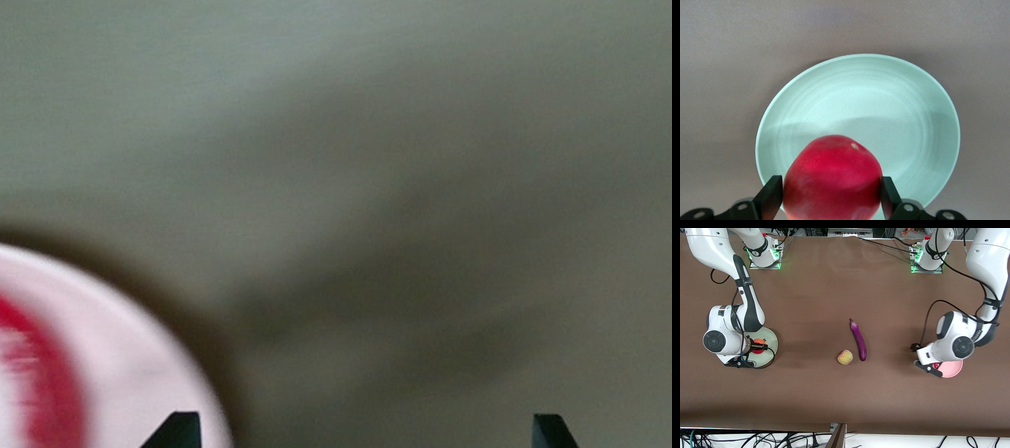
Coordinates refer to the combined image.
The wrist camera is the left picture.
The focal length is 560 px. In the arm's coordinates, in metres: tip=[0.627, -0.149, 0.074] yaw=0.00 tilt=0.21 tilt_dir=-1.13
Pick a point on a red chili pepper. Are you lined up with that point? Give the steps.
Red chili pepper: at (39, 380)
Where the gripper would land: (362, 306)
Offset right in the picture: about -0.131 m
Offset up in the picture: about -0.018 m
Picture right, in the arm's axes = (cos(yaw), sin(yaw)) = (cos(0.00), sin(0.00)) = (1.000, 0.000)
Picture up, in the arm's axes = (-sin(yaw), cos(yaw)) = (0.000, 1.000)
Move = offset right * picture right + offset up * picture up = -0.131 * (1.000, 0.000) + (-0.018) * (0.000, 1.000) = (-0.131, -0.018) m
Goal = tip + move = (0.627, -0.149) + (-0.131, -0.018) = (0.496, -0.167) m
Length of the move = sqrt((-0.131)^2 + (-0.018)^2) = 0.132 m
Lined up (within 0.02 m)? 0.132 >= 0.02, so no
